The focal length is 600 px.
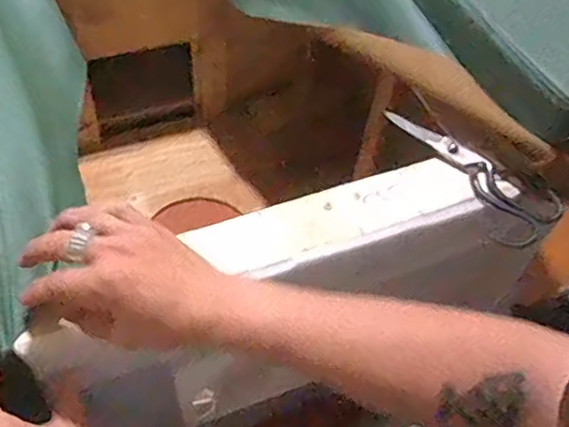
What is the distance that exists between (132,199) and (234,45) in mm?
340

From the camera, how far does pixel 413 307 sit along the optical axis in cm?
44.3

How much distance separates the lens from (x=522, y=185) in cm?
61.1

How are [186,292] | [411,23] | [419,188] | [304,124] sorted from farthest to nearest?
1. [304,124]
2. [411,23]
3. [419,188]
4. [186,292]

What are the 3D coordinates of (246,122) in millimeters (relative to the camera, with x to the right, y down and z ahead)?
(-75, -180, 1190)

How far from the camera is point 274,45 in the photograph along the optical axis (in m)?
1.063

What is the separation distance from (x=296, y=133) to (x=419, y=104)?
51.5 centimetres

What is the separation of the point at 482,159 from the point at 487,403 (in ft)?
0.956

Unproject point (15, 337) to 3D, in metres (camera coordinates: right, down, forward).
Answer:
(-0.221, 0.101, 0.485)

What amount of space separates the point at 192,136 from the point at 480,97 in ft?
2.279

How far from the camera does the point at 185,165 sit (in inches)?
45.62

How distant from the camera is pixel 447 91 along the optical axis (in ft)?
2.084

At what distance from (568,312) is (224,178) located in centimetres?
65.3

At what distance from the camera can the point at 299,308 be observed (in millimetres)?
438

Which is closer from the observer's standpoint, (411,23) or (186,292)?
(186,292)

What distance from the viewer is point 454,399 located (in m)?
0.404

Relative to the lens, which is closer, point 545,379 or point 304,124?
point 545,379

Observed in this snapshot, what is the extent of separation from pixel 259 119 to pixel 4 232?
0.721 m

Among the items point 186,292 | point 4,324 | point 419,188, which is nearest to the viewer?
point 186,292

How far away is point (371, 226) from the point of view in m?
0.581

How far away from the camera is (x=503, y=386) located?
0.391 m

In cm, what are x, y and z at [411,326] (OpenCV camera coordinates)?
(9.0, 8.1, 43.0)

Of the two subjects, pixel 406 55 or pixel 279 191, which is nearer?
pixel 406 55
